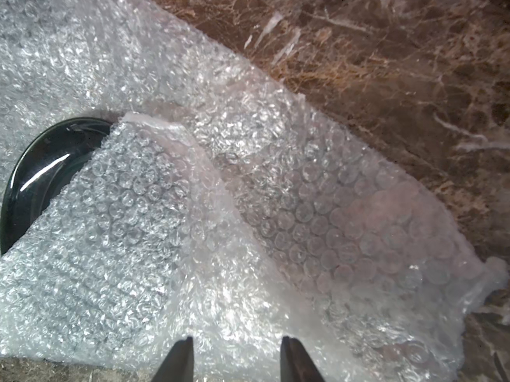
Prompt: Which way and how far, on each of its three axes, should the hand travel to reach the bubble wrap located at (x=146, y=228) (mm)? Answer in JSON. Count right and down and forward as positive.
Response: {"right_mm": -54, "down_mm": -5, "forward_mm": 73}

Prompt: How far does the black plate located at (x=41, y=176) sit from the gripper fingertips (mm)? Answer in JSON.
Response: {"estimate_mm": 174}

